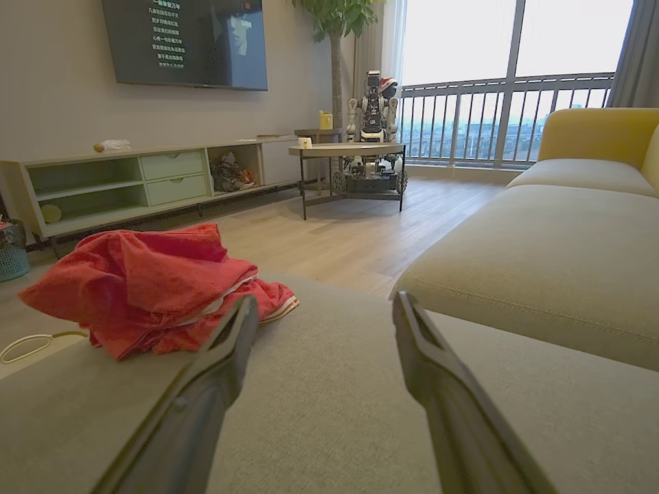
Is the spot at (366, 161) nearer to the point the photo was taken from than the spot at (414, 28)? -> yes
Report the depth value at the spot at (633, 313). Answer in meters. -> 0.47
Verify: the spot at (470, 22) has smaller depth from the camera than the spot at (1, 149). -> no
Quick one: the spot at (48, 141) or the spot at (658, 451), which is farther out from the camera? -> spot at (48, 141)
